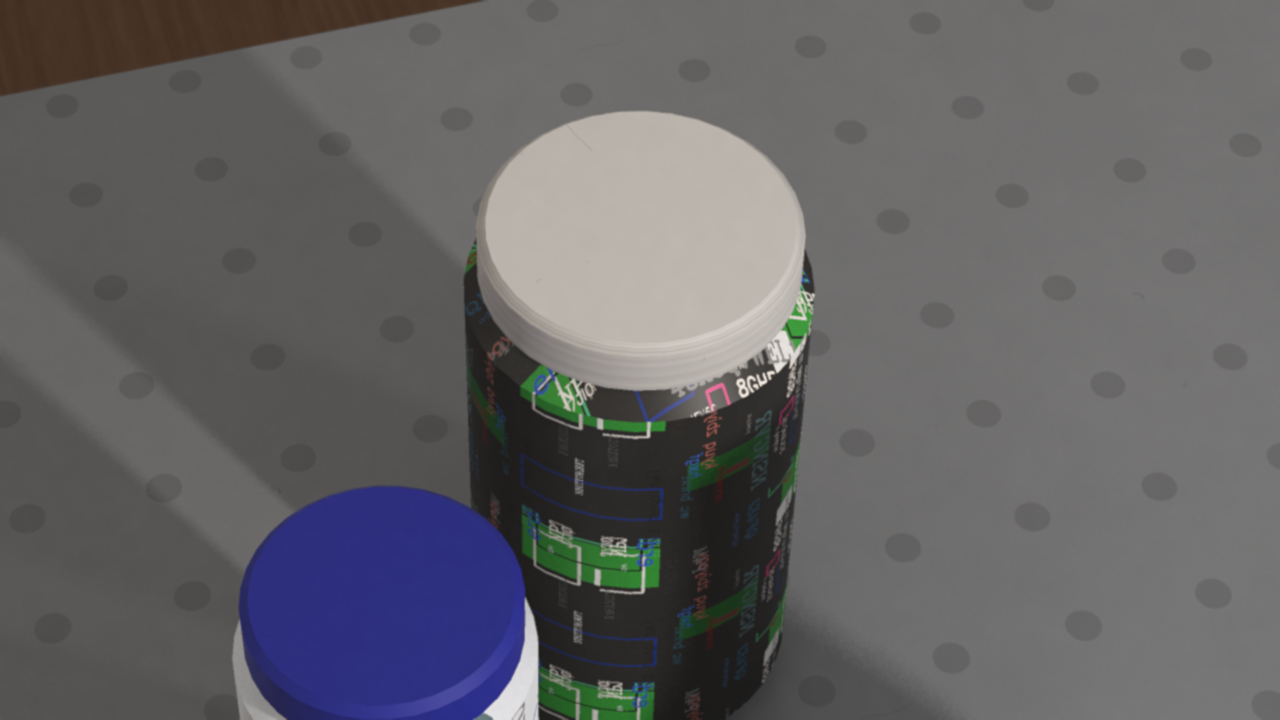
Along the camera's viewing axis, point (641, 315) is 68.6 cm out.
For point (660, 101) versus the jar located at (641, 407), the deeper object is point (660, 101).
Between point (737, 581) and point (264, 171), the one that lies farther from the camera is point (264, 171).
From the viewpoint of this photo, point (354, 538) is 68.8 cm away.
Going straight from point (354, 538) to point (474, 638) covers 3.6 cm.
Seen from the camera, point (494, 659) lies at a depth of 67.0 cm.
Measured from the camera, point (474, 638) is 67.2 cm away.
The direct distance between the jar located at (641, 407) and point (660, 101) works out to 25.6 cm.
